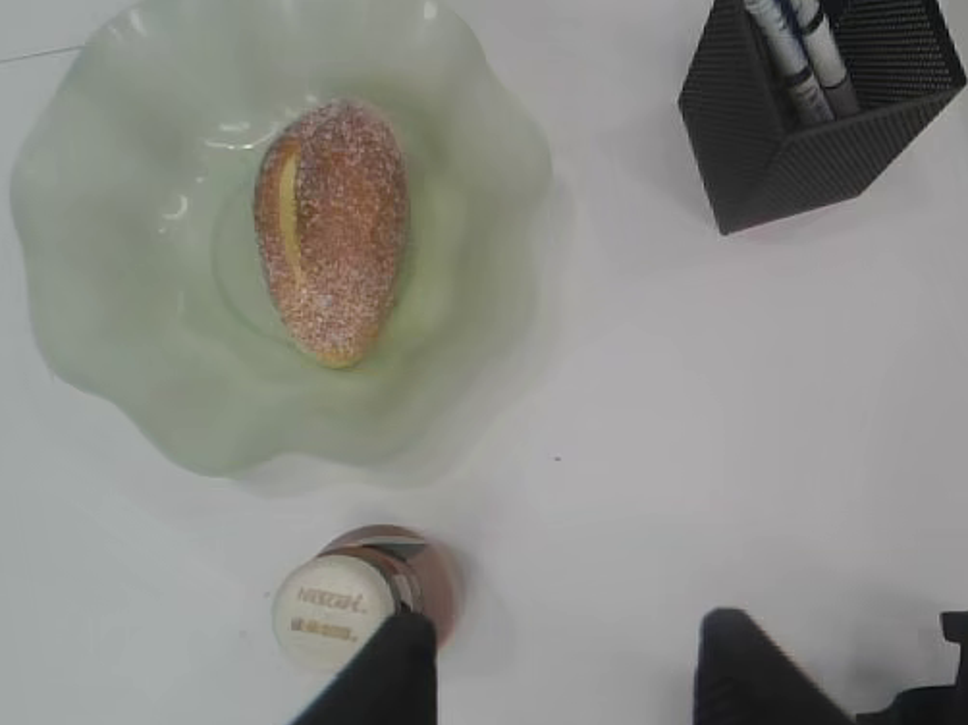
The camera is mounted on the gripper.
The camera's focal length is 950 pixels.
Question: How big is the sideways gap from the hand to the plate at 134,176, and which way?
Answer: Left by 7.4 inches.

Question: With depth held fixed, what translation aligns the gripper with the pen holder at 768,166?
Answer: Right by 3.2 inches / up by 1.4 inches.

Question: how far left or right do the fingers have to go to be in line with the bread
Answer: Left by 3.6 inches.

Question: Along the tool's pointing axis, how far past the tip is the pen holder at 768,166?
Answer: About 11.2 inches.

Question: How much reach is still needed along the approach axis to get level with the plate?
Answer: About 13.1 inches.

